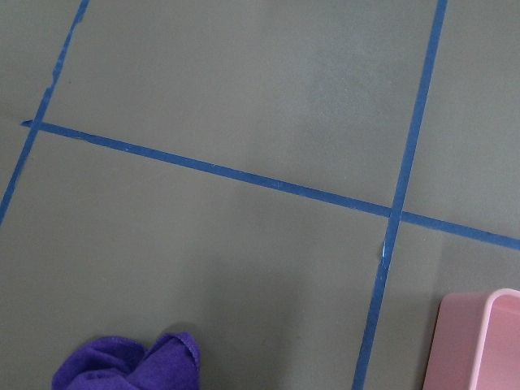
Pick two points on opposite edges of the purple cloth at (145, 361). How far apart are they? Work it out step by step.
Actual size ≈ 13.2 cm
Edges: (66, 361), (199, 361)
Size in the image = 199 − 66 = 133 px
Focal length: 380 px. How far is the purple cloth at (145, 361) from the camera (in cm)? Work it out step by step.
Depth = focal length × actual size ÷ size in the image = 380 × 13.2 ÷ 133 = 37.7 cm
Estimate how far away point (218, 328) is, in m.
0.37
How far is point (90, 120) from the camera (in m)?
0.42
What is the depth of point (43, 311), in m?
0.38
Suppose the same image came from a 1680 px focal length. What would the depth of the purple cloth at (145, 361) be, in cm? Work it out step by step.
Depth = focal length × actual size ÷ size in the image = 1680 × 13.2 ÷ 133 = 166.7 cm
